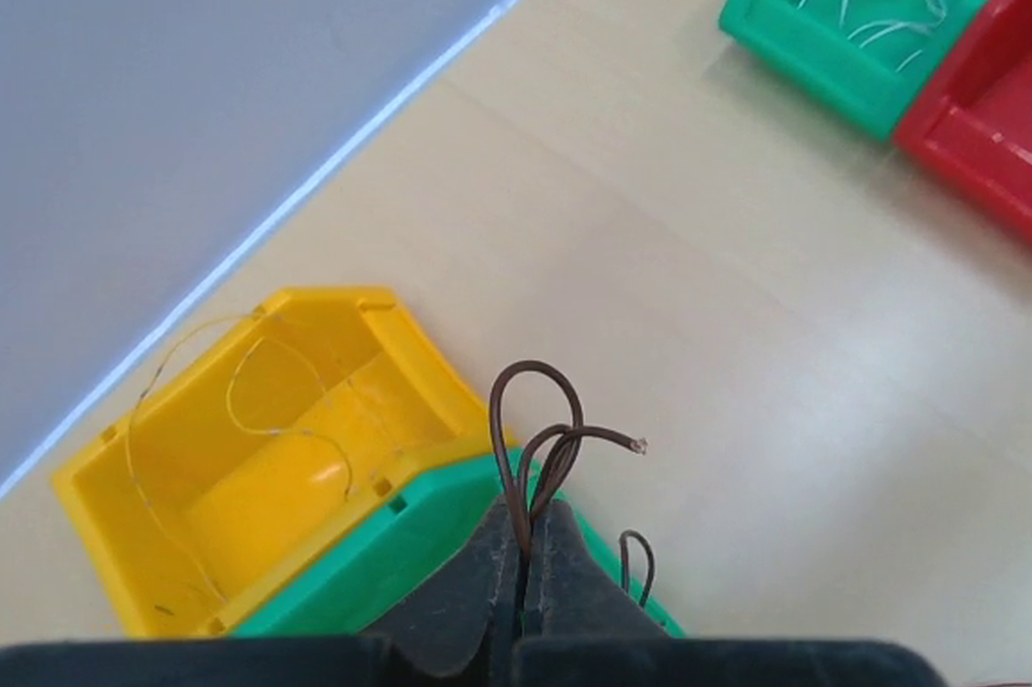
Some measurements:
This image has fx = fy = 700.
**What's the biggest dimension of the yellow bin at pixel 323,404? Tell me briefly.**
I'd say 7.0 in.

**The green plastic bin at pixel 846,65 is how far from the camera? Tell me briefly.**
Its depth is about 14.2 in.

